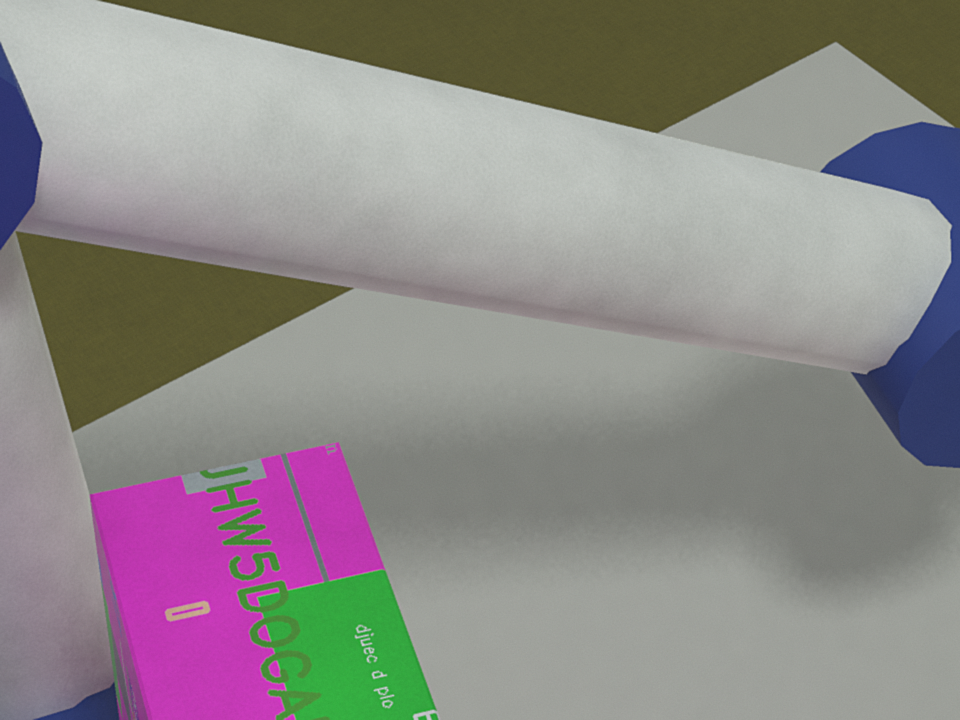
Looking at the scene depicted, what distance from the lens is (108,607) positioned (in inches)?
22.23

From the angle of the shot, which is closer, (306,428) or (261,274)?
(306,428)

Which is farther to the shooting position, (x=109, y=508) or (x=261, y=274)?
(x=261, y=274)

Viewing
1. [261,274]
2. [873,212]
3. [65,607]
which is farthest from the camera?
[261,274]

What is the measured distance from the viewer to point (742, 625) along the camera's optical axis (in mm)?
907

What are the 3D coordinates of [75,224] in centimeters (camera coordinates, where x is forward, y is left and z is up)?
(55.5, 9.4, 3.1)

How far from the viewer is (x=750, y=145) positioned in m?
1.103

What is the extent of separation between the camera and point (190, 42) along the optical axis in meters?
0.564

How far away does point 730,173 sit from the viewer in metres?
0.666

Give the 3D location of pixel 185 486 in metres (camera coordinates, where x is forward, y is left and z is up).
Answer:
(0.552, 0.068, -0.029)

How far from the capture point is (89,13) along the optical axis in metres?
0.550

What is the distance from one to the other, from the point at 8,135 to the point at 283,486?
10.4 cm

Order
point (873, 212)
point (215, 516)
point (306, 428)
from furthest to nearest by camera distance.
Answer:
point (306, 428), point (873, 212), point (215, 516)

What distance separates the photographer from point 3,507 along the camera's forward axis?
0.607 meters

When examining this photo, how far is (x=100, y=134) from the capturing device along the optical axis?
54.1 cm

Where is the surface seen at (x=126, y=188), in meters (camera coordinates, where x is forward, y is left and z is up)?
(0.551, 0.081, 0.039)

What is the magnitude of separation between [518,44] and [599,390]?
149.2 centimetres

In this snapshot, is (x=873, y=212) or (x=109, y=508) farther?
(x=873, y=212)

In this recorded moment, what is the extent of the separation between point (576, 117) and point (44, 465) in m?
0.168

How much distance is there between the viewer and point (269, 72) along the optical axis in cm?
57.3

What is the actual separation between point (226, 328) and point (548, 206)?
1.547m

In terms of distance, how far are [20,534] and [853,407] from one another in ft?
1.513

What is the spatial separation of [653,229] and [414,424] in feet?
1.138
